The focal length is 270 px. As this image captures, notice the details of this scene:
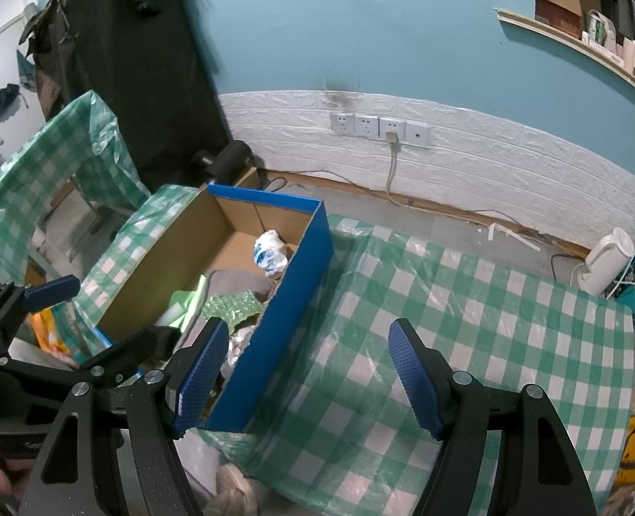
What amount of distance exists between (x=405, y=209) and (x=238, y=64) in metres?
0.83

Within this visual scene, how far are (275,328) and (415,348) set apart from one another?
0.23 m

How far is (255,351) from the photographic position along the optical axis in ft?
0.86

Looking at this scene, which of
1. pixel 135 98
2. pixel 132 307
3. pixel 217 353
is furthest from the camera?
pixel 135 98

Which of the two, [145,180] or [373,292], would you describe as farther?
[145,180]

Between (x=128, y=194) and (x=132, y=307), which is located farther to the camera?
(x=128, y=194)

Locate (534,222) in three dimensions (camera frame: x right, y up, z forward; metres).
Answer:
(0.794, 0.123, 0.765)

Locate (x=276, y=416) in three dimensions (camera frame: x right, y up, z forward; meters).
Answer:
(-0.048, -0.192, 0.289)

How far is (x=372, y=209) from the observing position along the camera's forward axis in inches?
39.61

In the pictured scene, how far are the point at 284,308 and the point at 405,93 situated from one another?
716 millimetres

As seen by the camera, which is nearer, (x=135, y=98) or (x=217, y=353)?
(x=217, y=353)

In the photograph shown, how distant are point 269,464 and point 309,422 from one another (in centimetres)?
7.3

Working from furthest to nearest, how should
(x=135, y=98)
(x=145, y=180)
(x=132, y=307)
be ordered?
(x=145, y=180), (x=135, y=98), (x=132, y=307)

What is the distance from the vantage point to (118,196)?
2.100ft

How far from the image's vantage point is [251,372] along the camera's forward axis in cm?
26.6

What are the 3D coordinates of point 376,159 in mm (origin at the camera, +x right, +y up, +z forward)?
(212, 349, 913)

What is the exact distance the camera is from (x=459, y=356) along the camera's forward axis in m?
0.32

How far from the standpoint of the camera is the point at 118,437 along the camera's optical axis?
0.07 meters

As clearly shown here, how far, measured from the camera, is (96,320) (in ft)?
1.35

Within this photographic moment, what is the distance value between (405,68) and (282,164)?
66.8 centimetres

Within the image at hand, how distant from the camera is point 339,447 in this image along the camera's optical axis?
10.43 inches

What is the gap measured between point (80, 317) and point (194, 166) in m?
0.74

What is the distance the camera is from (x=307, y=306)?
0.39m
